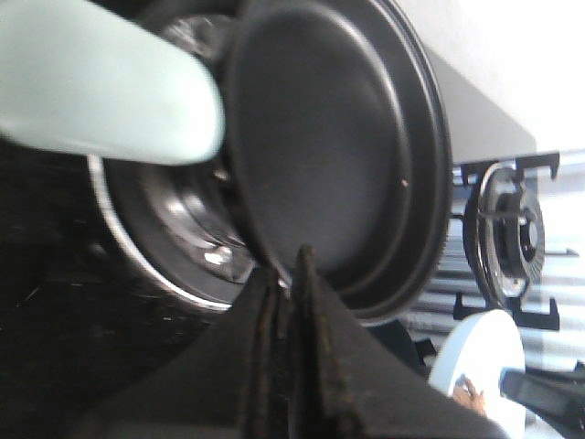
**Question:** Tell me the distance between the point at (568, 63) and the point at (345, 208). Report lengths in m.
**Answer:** Somewhere around 0.642 m.

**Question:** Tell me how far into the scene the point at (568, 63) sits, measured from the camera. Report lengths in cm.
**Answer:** The depth is 69.4 cm.

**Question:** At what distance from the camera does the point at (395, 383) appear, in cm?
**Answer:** Approximately 6.9 cm.

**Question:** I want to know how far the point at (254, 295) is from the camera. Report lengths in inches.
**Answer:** Around 4.1 in.

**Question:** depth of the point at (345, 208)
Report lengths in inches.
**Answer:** Roughly 9.2 in from the viewpoint.

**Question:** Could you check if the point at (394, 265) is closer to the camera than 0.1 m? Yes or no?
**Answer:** No

